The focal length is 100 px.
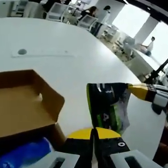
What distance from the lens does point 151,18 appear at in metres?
3.15

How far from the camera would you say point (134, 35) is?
13.187 ft

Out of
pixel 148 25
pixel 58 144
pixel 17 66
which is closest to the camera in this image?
pixel 58 144

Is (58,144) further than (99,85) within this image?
No

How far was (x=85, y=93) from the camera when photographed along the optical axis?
324 millimetres

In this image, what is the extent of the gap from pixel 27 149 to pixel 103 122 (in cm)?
13.6

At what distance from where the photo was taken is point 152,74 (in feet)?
2.46

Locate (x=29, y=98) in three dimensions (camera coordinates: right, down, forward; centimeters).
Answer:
(-11.0, 2.9, 17.3)

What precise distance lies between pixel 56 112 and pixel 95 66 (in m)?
0.38

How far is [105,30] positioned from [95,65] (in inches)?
176.84

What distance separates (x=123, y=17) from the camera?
4.14 meters

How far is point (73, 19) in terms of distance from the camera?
2771 millimetres

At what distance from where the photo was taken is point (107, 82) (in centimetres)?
42.7

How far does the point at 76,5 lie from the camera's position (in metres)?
2.74

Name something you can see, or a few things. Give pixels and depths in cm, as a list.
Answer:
- white tabletop (59, 43): 48.7 cm
- soft pack (106, 106): 16.5 cm

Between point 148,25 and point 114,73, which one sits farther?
point 148,25

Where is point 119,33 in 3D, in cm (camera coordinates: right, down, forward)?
(169.0, -252.5, 413.6)

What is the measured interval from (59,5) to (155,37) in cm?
419.7
